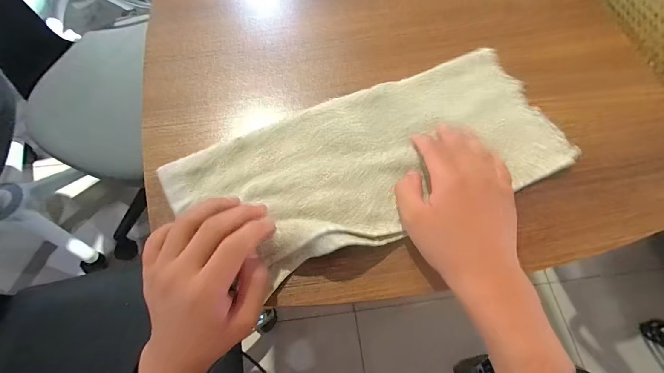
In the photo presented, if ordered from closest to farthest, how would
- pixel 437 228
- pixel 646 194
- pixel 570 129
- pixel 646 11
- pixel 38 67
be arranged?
pixel 437 228 < pixel 646 194 < pixel 570 129 < pixel 646 11 < pixel 38 67

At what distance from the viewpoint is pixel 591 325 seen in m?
1.189

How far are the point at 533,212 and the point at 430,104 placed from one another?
5.80 inches

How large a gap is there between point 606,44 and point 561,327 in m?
0.850

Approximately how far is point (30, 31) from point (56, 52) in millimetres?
77

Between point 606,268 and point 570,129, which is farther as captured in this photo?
point 606,268

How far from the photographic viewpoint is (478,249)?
0.819 ft

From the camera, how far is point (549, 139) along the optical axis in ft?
1.130

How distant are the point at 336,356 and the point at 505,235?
0.820m

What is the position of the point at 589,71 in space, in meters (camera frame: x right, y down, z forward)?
(0.309, -0.138, 0.398)

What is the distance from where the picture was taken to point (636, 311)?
1093 mm

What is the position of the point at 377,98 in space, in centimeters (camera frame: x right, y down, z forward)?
(4.9, -9.4, 35.2)

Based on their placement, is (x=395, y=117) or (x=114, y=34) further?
(x=114, y=34)

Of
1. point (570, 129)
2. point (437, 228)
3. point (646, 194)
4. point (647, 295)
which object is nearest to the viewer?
point (437, 228)

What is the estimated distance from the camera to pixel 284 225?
272mm

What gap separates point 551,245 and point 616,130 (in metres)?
0.173

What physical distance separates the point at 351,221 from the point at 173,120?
0.703ft

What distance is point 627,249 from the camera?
1.119m

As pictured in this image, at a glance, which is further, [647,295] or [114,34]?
[647,295]

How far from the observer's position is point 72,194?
1.122 metres

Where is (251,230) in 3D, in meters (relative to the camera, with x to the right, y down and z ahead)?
(-0.060, 0.033, 0.248)

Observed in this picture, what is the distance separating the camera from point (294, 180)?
312mm

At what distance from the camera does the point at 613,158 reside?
1.149 ft
